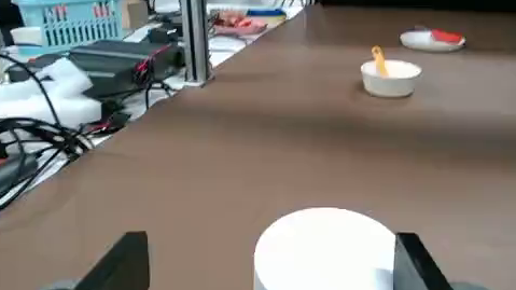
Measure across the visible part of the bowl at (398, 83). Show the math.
True size ~ 10.4 cm
Edge pixels: (362, 76), (416, 80)
Apparent size = sqrt((416 - 362)**2 + (80 - 76)**2) = 54 px
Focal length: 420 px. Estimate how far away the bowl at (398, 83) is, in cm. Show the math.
Depth = focal length * true size / apparent size = 420 * 10.4 / 54 = 80.9 cm
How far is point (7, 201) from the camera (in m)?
0.489
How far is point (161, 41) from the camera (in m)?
1.188
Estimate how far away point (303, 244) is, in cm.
16.5
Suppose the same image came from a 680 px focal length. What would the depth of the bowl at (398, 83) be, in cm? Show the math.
Depth = focal length * true size / apparent size = 680 * 10.4 / 54 = 131.0 cm
